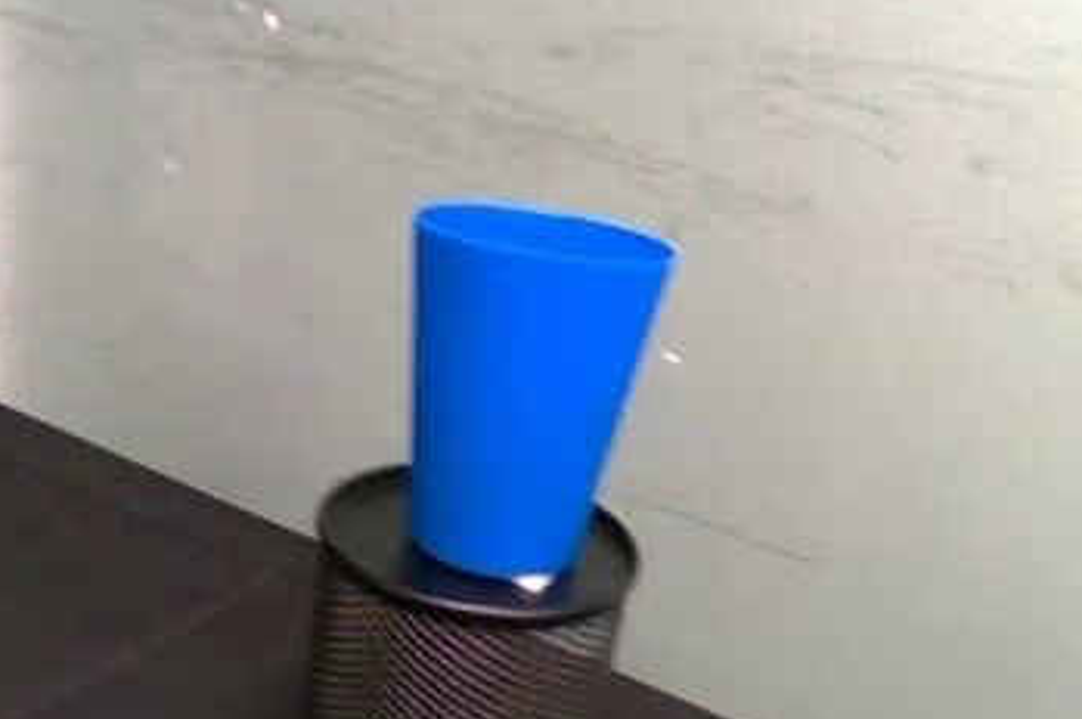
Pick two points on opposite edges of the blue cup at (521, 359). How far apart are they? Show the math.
Real span ≈ 9.9 cm
Edges: (478, 576), (551, 211)
Span in the image = √((551 − 478)² + (576 − 211)²) = 372 px
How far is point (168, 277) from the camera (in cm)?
92.1
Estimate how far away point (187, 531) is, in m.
0.511
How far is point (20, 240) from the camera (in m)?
1.014
